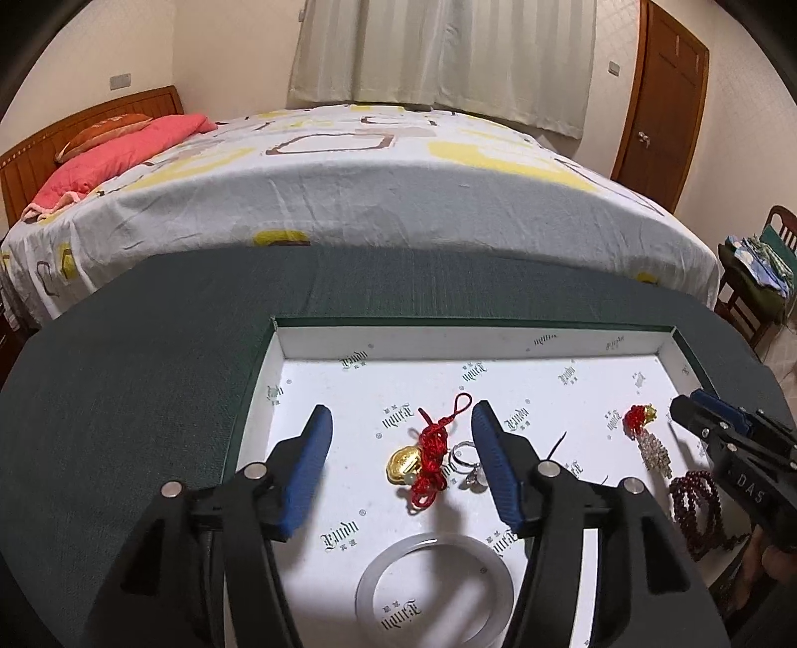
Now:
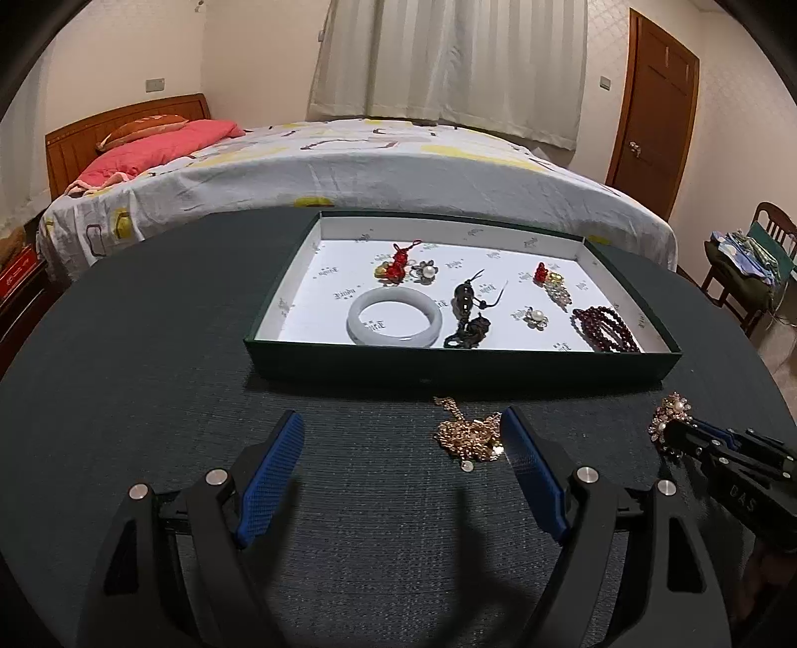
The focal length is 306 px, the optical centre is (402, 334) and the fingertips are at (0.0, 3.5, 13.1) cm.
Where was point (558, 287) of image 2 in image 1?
[654, 442]
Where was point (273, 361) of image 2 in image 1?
out of view
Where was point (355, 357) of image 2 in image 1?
out of view
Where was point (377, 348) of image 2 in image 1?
out of view
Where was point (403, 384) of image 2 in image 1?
out of view
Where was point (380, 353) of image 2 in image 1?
out of view
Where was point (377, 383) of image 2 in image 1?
out of view
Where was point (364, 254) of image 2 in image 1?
[364, 416]
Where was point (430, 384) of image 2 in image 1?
out of view
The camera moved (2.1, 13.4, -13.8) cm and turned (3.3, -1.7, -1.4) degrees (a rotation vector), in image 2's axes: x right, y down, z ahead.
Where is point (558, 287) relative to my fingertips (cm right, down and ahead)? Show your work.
In image 1: (654, 442)
Lens distortion: too large to triangulate
Depth by eye ≈ 27.6 cm
Right of the camera ≈ 15.6 cm
Down from the camera ≈ -4.7 cm
From the fingertips = (right, down, depth) − fingertips = (15.6, -4.7, 27.6) − (0.0, 3.5, 13.1) = (15.6, -8.2, 14.5) cm
Between the fingers? no
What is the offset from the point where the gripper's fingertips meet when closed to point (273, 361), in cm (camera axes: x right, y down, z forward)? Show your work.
In image 1: out of view, so can't triangulate
Depth by eye ≈ 16.8 cm
Right of the camera ≈ -7.6 cm
Down from the camera ≈ 1.6 cm
From the fingertips = (right, down, depth) − fingertips = (-7.6, 1.6, 16.8) − (0.0, 3.5, 13.1) = (-7.6, -1.9, 3.7) cm
Between the fingers? no
